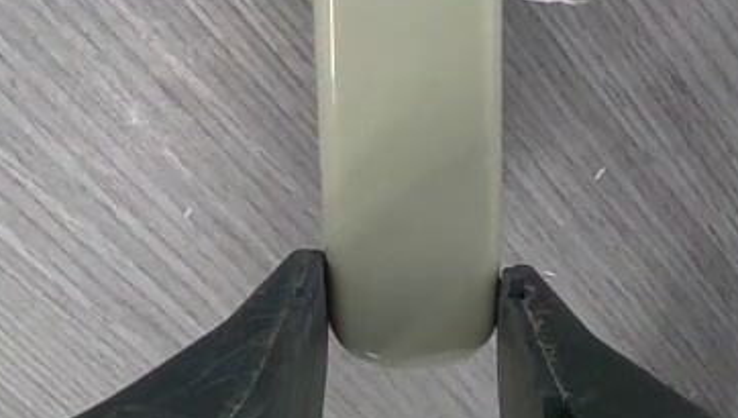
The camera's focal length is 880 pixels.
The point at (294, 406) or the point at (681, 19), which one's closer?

the point at (294, 406)

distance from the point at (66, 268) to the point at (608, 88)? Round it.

12 centimeters

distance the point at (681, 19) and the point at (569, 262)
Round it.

6 centimeters

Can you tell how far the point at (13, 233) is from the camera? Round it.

18 centimeters

